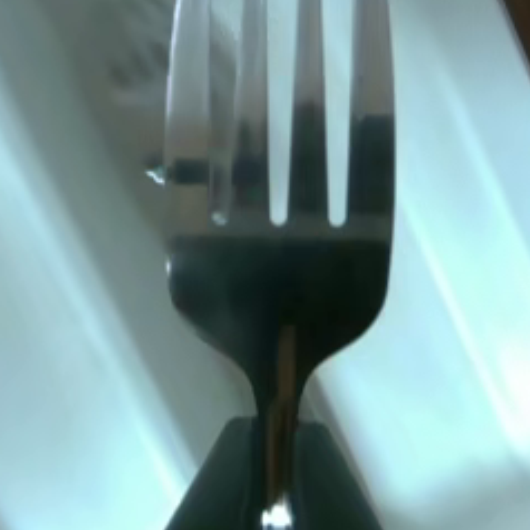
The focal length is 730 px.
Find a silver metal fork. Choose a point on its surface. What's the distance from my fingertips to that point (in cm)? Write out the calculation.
Where the fingertips would meet: at (270, 454), depth ≈ 9.5 cm
Silver metal fork: at (275, 283), depth ≈ 8.8 cm
Forward = object depth - fingertip depth = 8.8 - 9.5 = -0.7 cm
Right of the fingertips ≈ 0.1 cm
Down from the fingertips ≈ -2.3 cm
Straight-line distance = sqrt(forward^2 + right^2 + down^2) = sqrt((-0.7)^2 + 0.1^2 + (-2.3)^2) = 2.4 cm
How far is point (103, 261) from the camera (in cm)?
20.7
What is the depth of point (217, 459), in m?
0.079
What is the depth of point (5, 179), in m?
0.216
